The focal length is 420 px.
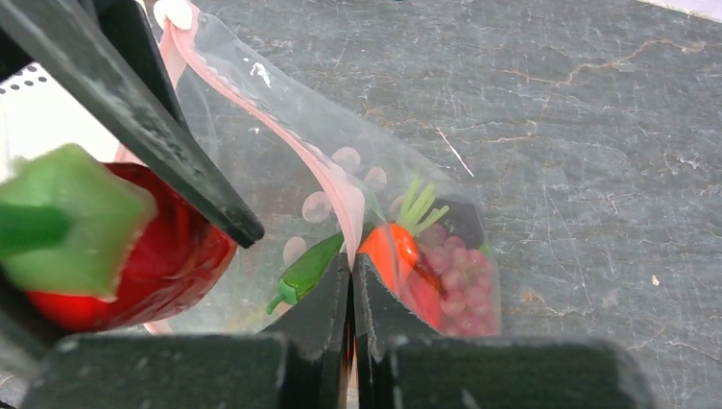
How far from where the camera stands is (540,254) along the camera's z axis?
1.343 ft

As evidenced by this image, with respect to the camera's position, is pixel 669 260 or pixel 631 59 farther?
pixel 631 59

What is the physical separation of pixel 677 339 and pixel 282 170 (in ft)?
1.354

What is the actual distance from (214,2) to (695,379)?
664 millimetres

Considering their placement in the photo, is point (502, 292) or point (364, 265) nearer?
point (364, 265)

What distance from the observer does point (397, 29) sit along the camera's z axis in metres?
0.523

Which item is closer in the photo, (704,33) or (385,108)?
(385,108)

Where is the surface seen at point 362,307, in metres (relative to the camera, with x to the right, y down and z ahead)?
(0.000, 0.024, 0.094)

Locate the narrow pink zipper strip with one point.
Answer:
(321, 174)

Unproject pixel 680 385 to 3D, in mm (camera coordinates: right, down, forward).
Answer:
(282, 160, 364)

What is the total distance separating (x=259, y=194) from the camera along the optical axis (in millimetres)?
431

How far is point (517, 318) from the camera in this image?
38.5 centimetres

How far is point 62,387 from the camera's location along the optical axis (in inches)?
1.23

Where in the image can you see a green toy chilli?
(304, 271)

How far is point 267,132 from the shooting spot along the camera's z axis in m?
0.461

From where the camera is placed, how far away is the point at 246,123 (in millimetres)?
465

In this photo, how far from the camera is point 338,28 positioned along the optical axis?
52.2 centimetres

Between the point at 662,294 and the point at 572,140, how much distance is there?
0.179 metres

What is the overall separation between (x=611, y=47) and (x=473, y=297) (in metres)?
0.375
